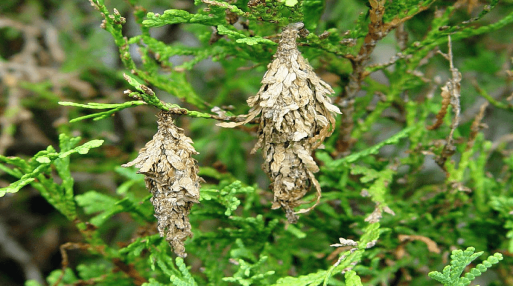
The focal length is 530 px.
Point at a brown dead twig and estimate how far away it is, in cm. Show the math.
Location: (454, 103)
Edges: (445, 173), (449, 36)
Span in pixels = sqrt((449 - 445)**2 + (173 - 36)**2) = 137 px
True span ~ 3.7 cm
Depth = focal length * true span / span in pixels = 530 * 3.7 / 137 = 14.3 cm
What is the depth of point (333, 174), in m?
0.170
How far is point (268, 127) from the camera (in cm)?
12.8
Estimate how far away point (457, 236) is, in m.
0.172
